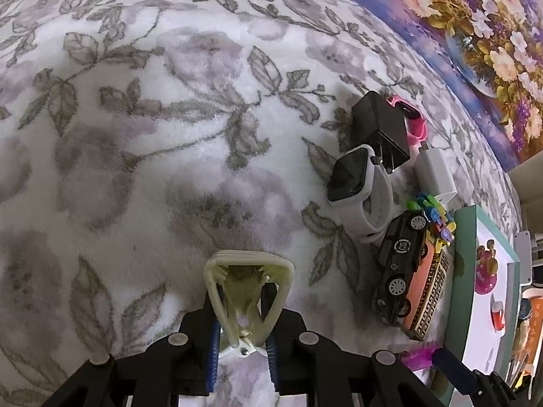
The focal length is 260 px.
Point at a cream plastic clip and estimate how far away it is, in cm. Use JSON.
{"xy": [241, 274], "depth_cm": 10.8}
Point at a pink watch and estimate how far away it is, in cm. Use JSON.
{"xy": [417, 124], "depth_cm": 20.2}
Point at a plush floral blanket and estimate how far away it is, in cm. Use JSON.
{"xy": [128, 111], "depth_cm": 13.1}
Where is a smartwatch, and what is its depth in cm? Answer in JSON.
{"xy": [359, 186], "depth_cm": 13.2}
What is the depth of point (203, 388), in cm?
6.6
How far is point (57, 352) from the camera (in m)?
0.10
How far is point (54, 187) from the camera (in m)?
0.11
